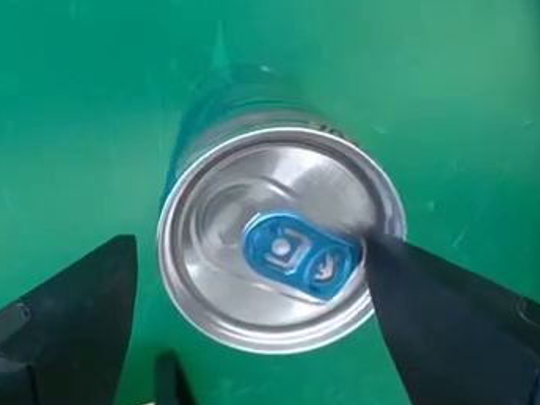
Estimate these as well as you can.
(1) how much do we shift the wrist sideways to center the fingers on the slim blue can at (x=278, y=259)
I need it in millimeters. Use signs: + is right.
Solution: 2
